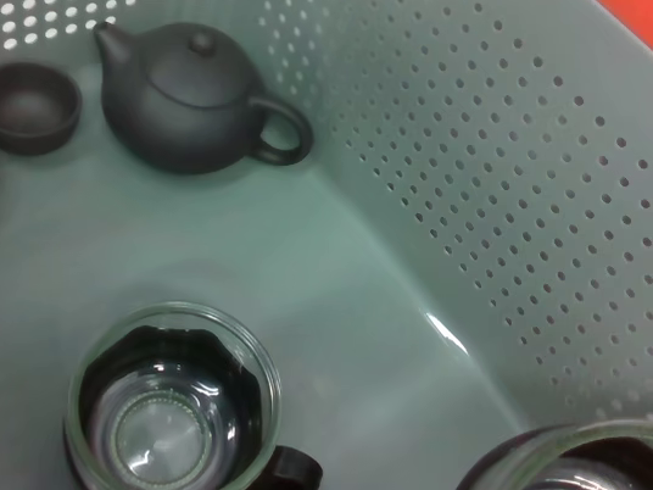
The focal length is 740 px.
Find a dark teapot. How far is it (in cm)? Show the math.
Position in the image: (188, 105)
Edges: (103, 97), (278, 100)
Apparent size = sqrt((278 - 103)**2 + (100 - 97)**2) = 175 px
Real size ~ 8.5 cm
Depth = focal length * real size / apparent size = 740 * 8.5 / 175 = 35.9 cm
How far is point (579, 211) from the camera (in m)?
0.280
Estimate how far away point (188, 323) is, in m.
0.284
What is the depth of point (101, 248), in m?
0.337
